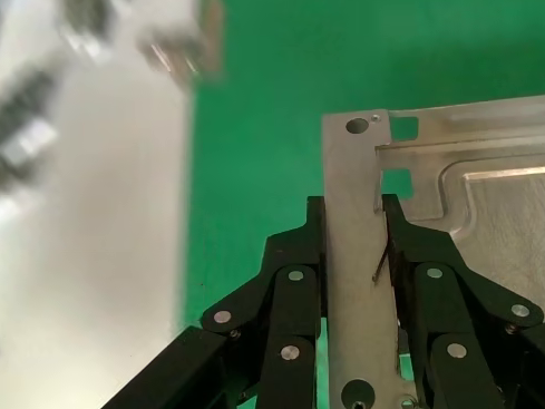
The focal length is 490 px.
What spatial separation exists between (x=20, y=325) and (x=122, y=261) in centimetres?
9.6

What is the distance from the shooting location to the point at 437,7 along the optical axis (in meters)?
0.279

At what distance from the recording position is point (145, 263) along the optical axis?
330 mm

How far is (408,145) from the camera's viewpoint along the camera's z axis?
19.5cm

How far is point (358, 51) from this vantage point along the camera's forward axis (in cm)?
29.7

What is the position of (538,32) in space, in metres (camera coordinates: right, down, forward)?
(0.143, -0.092, 0.246)

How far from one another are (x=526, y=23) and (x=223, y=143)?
0.195 m

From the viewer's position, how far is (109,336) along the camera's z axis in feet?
1.064

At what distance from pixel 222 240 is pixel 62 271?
0.138 m

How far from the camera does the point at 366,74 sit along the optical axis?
11.38 inches

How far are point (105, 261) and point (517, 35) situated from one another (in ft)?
0.977

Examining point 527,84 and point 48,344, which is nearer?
point 527,84

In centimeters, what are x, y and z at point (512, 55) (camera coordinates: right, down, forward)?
(12.9, -8.1, 24.9)

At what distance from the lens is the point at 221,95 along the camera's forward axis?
0.340m

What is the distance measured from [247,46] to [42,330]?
0.245 m

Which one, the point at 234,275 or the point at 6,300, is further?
the point at 6,300

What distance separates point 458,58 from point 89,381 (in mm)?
300

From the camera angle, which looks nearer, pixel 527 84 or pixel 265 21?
pixel 527 84

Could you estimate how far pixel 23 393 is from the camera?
344 millimetres

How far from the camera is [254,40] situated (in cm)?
34.1

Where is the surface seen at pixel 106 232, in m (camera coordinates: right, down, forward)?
(-0.117, 0.020, 0.357)
